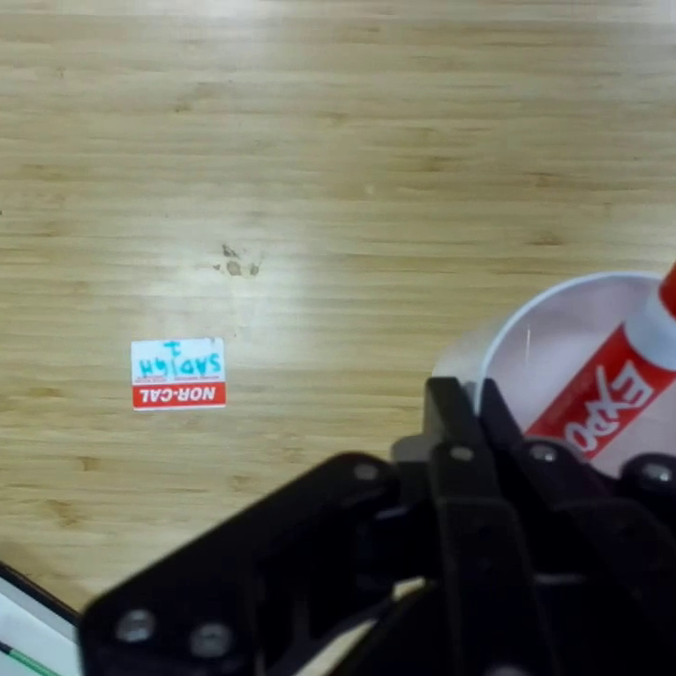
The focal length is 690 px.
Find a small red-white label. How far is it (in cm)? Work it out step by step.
Position in the image: (178, 373)
Edges: (131, 377), (224, 372)
Span in the image = √((224 - 131)² + (377 - 372)²) = 93 px
Actual span ≈ 5.1 cm
Distance from the camera = focal length × actual span / span in the image = 690 × 5.1 / 93 = 37.8 cm
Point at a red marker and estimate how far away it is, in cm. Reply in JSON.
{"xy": [623, 376], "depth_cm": 15.4}
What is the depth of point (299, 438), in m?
0.376
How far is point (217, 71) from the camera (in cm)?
38.0
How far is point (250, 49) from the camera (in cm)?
38.0
